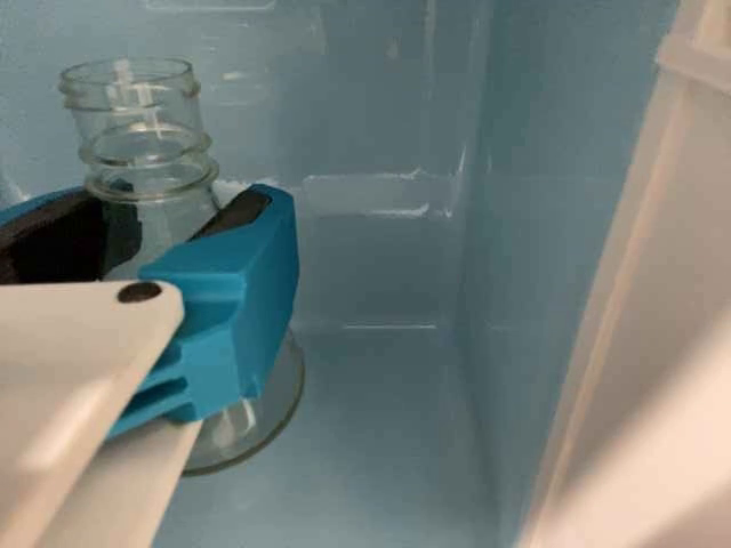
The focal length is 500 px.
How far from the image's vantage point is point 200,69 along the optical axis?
200 mm

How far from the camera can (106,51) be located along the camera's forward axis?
0.642 feet

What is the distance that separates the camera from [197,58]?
0.198m

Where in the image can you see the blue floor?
(367, 458)

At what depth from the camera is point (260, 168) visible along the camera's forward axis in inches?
8.68

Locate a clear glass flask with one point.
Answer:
(143,138)

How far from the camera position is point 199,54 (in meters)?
0.198

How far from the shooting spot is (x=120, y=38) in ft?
0.636

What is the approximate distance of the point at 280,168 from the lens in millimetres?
221
